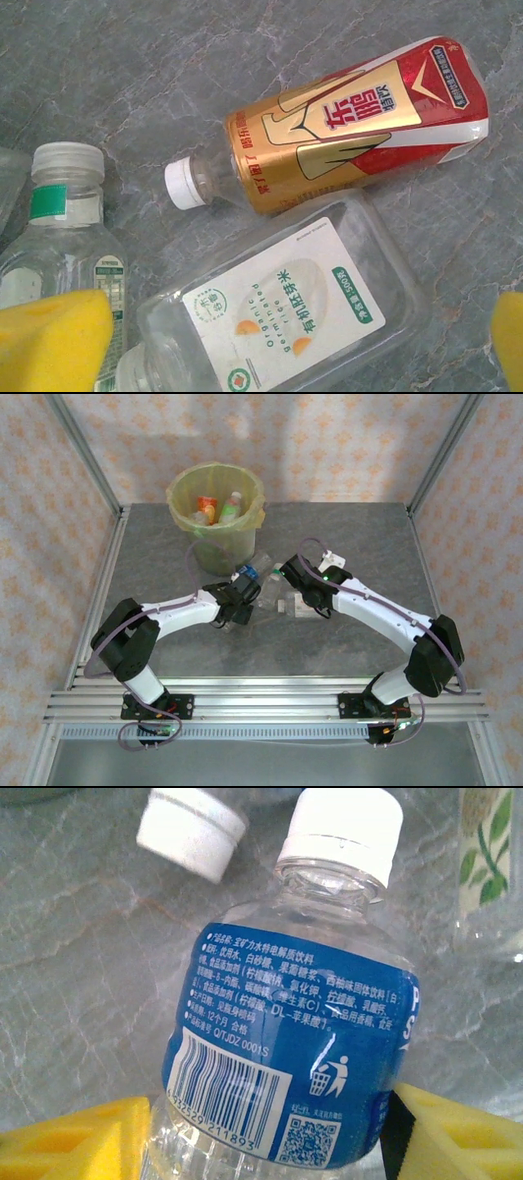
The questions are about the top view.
Query: How far should I advance the hand so its fingertips are level with the red-and-gold bottle located at column 356, row 129? I need it in cm. Answer in JSON.
Result: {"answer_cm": 11.9}
Query: Where is the red-and-gold bottle located at column 356, row 129 left-right relative to the gripper fingers, and how far? I need it in cm. Answer in JSON. Use signs: + is right.
Result: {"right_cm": 2.8}
Query: Measure the sideways offset of the white-label bottle located at column 278, row 316 from the jaws. I need it in cm. Answer in JSON. Count right as positive.
Result: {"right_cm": -1.2}
Query: how far do the fingers have to go forward to get to the white-label bottle located at column 278, row 316
I need it in cm. Answer in JSON.
Result: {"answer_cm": 7.1}
